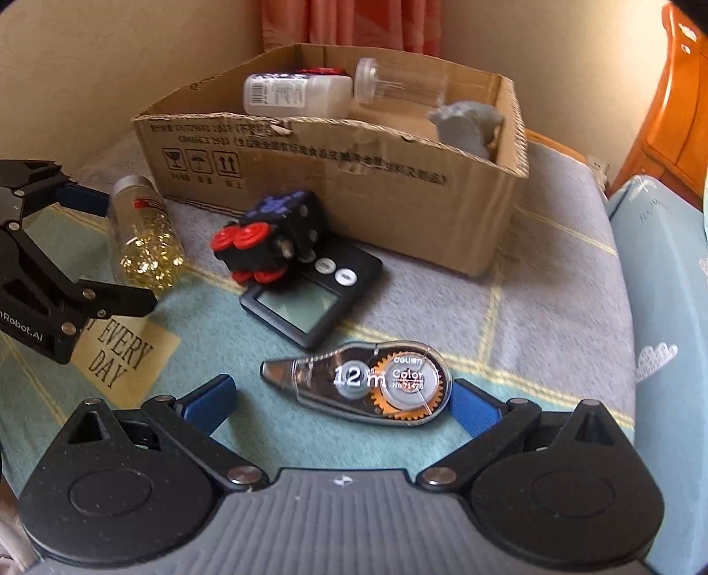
In three-dimensional space, how far apart are the correction tape dispenser located at <367, 380> and the point at <72, 292>? No need to be exact.
around 0.14m
For my depth test, please say which of the correction tape dispenser located at <367, 380> and the point at <312, 317> is the farther object.
the point at <312, 317>
From where this photo was taken, how far away is the point at <578, 207>? No need to be exact.
around 0.25m
Need depth of the point at <371, 219> from the camera. No need to be exact.
around 0.18m
What is the distance between the point at <298, 26> and the point at <578, 207>, measured point to point? No need to be exact.
around 0.51m
how far is it the point at <371, 219> to the point at <98, 368>
No need to be exact.
around 0.18m
Which lies at the greater depth: the point at <298, 26> or the point at <98, 368>?
the point at <298, 26>
